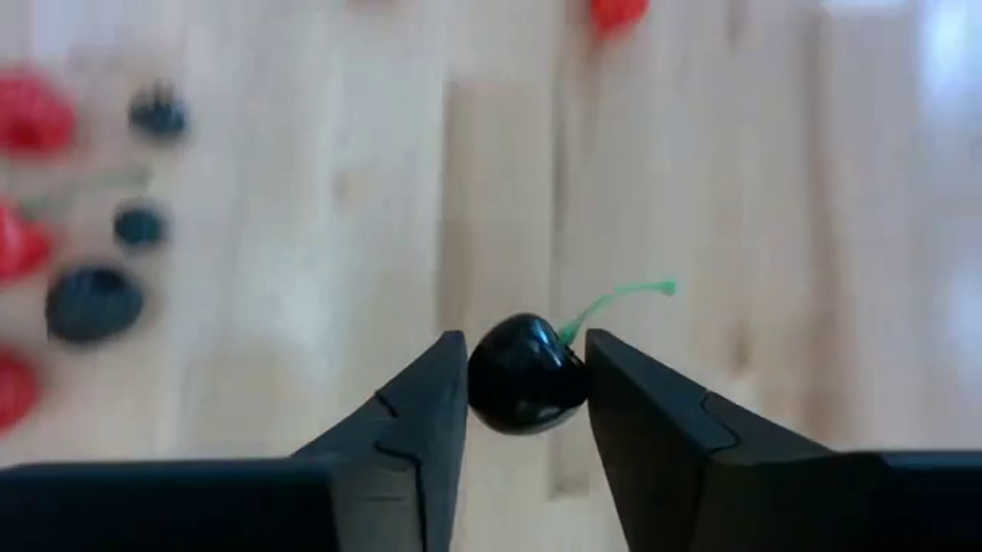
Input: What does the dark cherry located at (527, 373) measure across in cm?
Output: 2.3 centimetres
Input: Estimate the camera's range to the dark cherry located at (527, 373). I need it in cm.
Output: 10.0 centimetres
